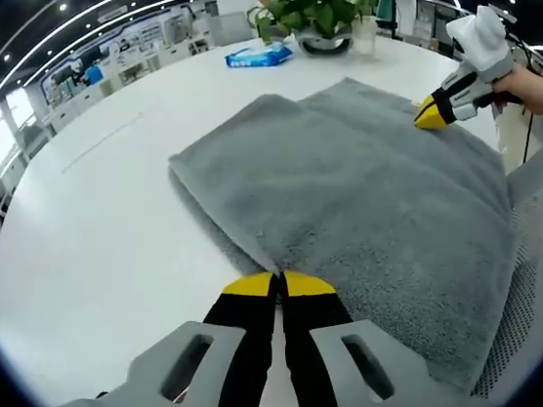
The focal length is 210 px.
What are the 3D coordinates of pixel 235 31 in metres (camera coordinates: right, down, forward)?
(-0.410, -1.902, 1.702)

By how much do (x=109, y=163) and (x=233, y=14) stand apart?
95.77 inches

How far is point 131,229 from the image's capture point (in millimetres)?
169

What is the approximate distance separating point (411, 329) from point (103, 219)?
30.0 cm

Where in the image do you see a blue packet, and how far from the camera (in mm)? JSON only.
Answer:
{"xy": [258, 55], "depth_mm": 431}

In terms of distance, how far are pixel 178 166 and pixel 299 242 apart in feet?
0.487

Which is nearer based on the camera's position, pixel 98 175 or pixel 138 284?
pixel 138 284

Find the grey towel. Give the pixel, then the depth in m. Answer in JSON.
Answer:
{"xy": [364, 193], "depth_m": 0.155}

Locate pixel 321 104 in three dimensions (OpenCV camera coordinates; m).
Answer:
(0.072, -0.140, 0.266)

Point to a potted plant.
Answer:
[319,8]

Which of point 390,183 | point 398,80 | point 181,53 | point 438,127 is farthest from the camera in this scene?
point 181,53

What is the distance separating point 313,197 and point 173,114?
30.7cm

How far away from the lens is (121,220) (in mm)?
178

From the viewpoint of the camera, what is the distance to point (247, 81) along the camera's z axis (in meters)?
0.377

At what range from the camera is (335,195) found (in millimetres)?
155

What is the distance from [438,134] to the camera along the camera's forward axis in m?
0.201

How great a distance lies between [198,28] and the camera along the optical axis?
85.32 inches

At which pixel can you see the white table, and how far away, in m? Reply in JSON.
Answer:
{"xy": [101, 213], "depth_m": 0.187}

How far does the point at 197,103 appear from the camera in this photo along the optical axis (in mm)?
332

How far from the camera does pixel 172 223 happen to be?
6.69 inches

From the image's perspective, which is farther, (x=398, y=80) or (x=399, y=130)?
(x=398, y=80)
